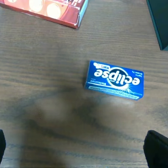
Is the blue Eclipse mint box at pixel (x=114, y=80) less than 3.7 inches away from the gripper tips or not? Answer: No
